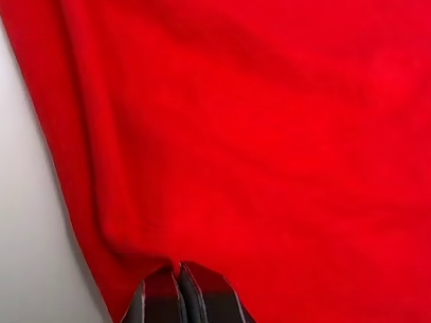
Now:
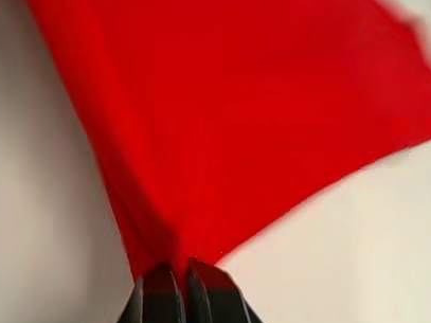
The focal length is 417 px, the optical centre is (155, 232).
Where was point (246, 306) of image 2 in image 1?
on the gripper
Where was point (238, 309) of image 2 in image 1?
on the gripper
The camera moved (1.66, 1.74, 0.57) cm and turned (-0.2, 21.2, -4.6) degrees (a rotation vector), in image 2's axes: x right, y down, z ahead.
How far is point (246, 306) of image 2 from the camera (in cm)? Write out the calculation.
Match in image 1: it moves with the camera, so can't triangulate
Estimated depth ≈ 7.3 cm
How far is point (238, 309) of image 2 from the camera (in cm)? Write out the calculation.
Match in image 1: it moves with the camera, so can't triangulate
Estimated depth ≈ 7.2 cm
